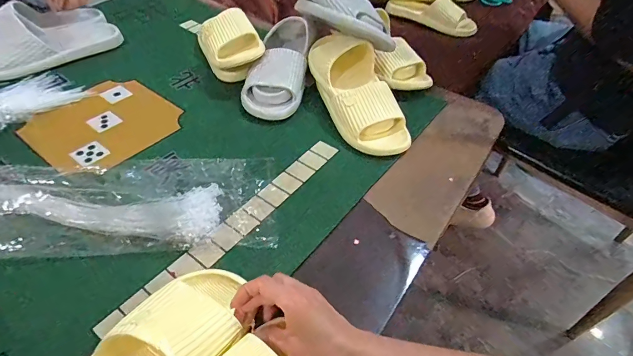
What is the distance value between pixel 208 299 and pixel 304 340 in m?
0.10

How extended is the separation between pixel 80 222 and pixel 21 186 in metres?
0.11

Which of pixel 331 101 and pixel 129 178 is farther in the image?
pixel 331 101

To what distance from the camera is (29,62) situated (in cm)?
67.1

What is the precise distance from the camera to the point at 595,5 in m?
0.57

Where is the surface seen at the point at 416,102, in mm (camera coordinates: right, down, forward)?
(183, -139, 657)

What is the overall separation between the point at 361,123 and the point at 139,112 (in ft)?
1.28

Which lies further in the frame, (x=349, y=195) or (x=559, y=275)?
(x=559, y=275)

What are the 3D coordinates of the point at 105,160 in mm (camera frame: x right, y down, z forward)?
(-324, -26, 551)

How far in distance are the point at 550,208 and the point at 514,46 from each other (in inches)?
22.17

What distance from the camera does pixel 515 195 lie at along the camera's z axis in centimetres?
123.2

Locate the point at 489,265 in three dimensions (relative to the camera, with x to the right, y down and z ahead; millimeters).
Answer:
(496, 253, 1030)

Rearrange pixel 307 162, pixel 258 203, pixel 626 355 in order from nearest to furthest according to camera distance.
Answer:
pixel 258 203, pixel 307 162, pixel 626 355

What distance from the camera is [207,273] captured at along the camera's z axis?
15.72 inches

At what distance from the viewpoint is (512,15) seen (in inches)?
37.12

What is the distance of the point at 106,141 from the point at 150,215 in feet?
0.69

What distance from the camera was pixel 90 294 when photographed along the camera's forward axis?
400 millimetres

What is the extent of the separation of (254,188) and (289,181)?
52 mm

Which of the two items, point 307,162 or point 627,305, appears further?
point 627,305

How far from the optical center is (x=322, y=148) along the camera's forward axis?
58.0 centimetres

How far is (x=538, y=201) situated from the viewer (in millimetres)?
1206

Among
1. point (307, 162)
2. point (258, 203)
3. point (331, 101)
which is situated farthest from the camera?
point (331, 101)

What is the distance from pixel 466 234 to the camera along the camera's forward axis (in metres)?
1.09
